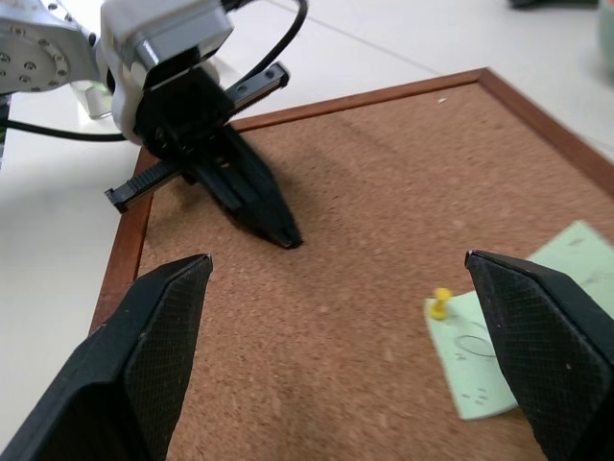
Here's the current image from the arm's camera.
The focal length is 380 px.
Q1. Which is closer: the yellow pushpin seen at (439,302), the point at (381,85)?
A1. the yellow pushpin seen at (439,302)

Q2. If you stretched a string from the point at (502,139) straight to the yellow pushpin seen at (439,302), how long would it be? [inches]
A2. 5.8 inches

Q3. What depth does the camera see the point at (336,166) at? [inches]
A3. 10.0 inches

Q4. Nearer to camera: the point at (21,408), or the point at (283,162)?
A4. the point at (21,408)

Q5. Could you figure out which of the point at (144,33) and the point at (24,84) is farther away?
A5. the point at (24,84)

